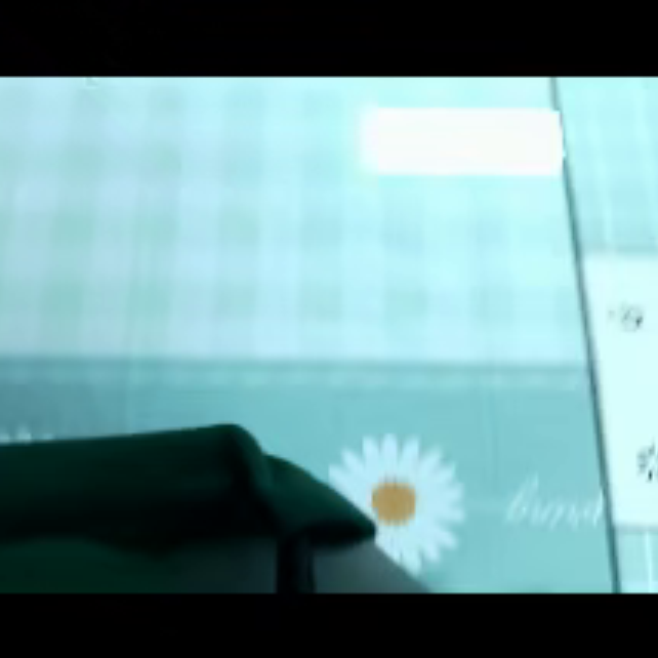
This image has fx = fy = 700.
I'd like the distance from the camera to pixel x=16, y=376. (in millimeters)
Approx. 623 millimeters

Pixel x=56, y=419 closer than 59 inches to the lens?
Yes

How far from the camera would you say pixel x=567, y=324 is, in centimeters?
Approx. 67.7 centimeters

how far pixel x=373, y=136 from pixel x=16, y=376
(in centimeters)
Approx. 42.3 centimeters

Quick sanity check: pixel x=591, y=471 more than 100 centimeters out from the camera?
No

